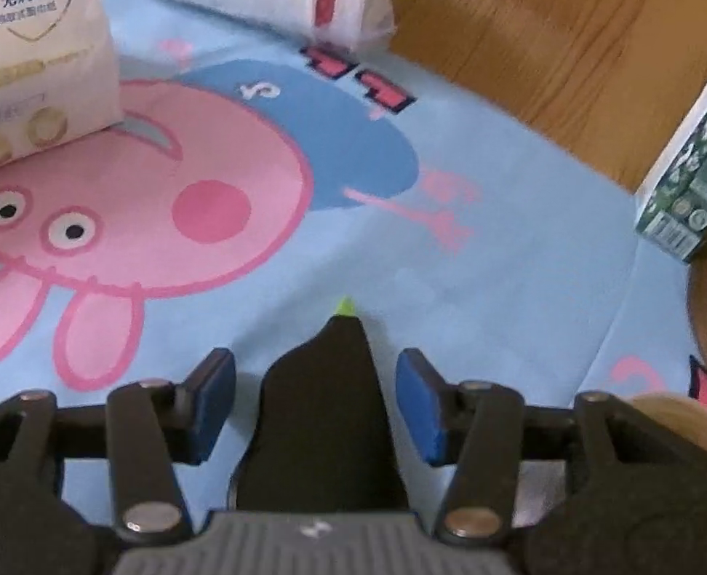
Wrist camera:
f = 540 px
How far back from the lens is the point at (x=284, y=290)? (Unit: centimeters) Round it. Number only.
19
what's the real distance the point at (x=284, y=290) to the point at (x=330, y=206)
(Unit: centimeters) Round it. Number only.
5
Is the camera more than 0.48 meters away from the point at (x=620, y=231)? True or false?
false
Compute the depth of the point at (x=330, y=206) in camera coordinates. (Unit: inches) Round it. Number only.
9
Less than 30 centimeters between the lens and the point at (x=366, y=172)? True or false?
true
